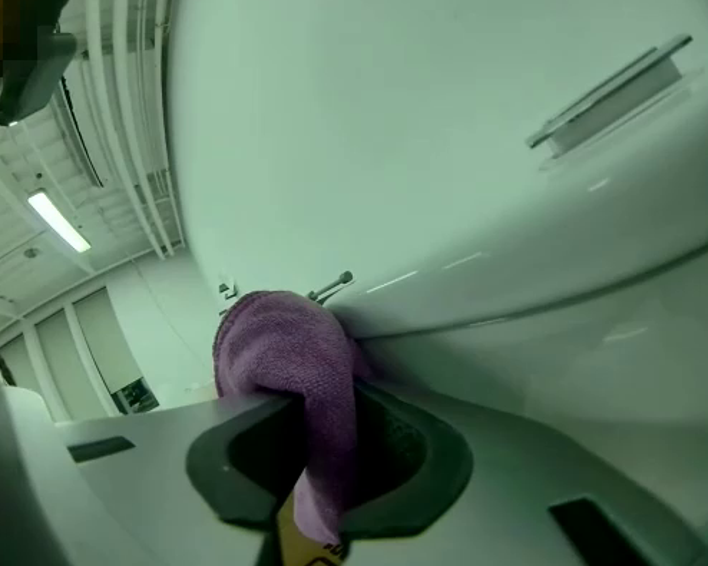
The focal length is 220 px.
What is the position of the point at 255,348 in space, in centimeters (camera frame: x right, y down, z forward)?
(-4.5, 3.1, 9.2)

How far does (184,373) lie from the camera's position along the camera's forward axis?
2.557m

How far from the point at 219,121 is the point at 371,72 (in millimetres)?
640

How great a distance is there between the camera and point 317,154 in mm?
362

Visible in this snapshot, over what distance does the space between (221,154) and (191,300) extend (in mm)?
3144

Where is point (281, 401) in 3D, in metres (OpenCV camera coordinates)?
(-0.027, 0.046, 0.076)

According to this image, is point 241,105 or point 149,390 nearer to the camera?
point 241,105

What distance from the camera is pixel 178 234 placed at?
266.4 centimetres

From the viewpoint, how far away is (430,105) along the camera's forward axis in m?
0.207

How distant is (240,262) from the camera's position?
39.71 inches

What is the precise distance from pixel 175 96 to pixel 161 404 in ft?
12.207

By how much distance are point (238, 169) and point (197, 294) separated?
3.205 metres

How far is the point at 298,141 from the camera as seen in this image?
1.232 feet

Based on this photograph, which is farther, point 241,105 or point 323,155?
point 241,105

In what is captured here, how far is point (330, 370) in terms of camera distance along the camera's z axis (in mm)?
88

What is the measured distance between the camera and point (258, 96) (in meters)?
0.383

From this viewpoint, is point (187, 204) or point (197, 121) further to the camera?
point (187, 204)
